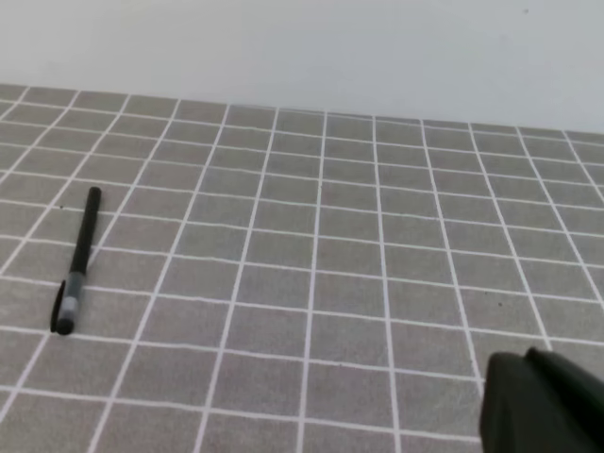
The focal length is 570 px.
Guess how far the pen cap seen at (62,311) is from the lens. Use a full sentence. In this image, the depth of the pen cap seen at (62,311) is roughly 0.324 m.
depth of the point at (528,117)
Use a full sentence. In camera coordinates, the point at (528,117) has a depth of 0.579 m.
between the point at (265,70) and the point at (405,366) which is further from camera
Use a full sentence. Comparing the point at (265,70) with the point at (405,366), the object at greater depth is the point at (265,70).
